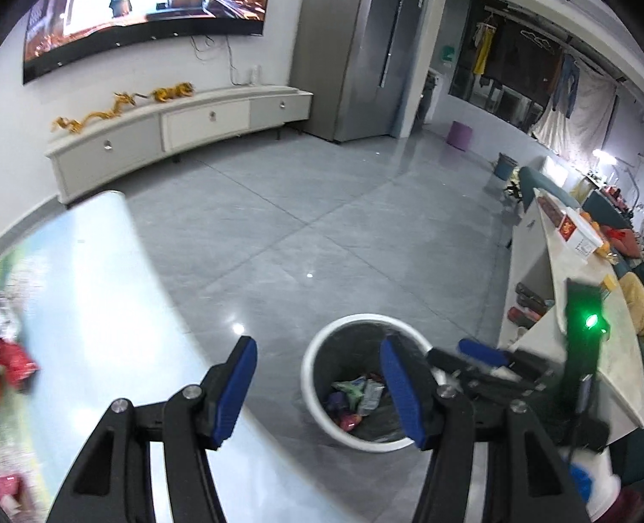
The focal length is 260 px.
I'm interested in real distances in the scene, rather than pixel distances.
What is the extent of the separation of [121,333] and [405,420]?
0.709 feet

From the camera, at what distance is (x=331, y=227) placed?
109.6cm

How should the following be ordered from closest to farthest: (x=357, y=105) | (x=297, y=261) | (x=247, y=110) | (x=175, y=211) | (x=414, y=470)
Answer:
(x=414, y=470) < (x=297, y=261) < (x=175, y=211) < (x=247, y=110) < (x=357, y=105)

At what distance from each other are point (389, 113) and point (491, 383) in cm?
259.4

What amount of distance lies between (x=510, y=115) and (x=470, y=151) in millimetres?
910

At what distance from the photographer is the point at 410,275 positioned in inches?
38.09

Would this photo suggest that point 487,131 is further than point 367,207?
Yes

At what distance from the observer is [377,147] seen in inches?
82.73

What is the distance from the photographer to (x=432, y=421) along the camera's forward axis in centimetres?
6.8

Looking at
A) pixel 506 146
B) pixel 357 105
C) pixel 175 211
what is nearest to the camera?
pixel 175 211

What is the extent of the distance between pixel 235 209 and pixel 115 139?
2.482 ft

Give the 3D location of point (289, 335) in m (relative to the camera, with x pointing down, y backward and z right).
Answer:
(0.206, -0.701, -0.090)

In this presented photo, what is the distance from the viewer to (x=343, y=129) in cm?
183.2

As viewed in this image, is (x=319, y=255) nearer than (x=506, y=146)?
Yes

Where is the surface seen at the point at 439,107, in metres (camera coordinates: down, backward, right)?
(-2.272, -3.058, 1.714)

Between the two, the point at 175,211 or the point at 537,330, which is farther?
the point at 175,211

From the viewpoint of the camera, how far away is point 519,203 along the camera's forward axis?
208.3 centimetres

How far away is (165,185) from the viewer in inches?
45.75

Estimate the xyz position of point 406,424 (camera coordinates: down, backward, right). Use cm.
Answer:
(5.8, -7.7, 3.0)

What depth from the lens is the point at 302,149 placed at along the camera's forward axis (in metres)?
1.743

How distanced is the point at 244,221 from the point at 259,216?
0.070 m

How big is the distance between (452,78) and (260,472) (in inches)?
172.81

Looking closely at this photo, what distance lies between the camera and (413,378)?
0.088 metres
